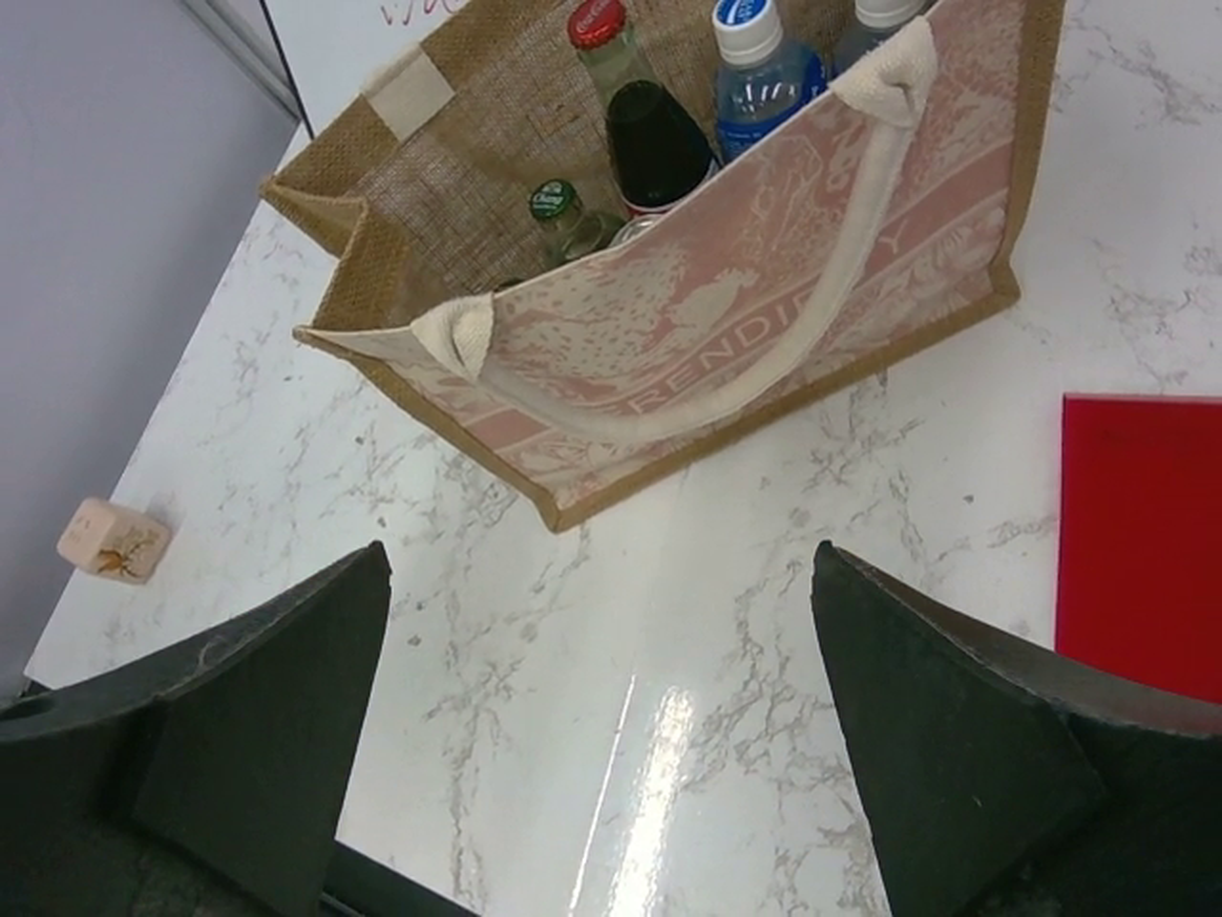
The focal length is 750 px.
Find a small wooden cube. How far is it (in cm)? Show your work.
Pixel: (111, 539)
Endpoints: (103, 576), (124, 507)
Span in pixels = sqrt((124 - 103)^2 + (576 - 507)^2) = 72 px
Actual span: about 6.2 cm
Depth = focal length * actual span / span in pixels = 750 * 6.2 / 72 = 64.6 cm
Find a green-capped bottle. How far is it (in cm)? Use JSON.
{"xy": [556, 207], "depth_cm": 40.6}
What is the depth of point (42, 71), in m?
0.68
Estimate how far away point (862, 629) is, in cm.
12.0
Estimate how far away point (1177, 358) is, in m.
0.41
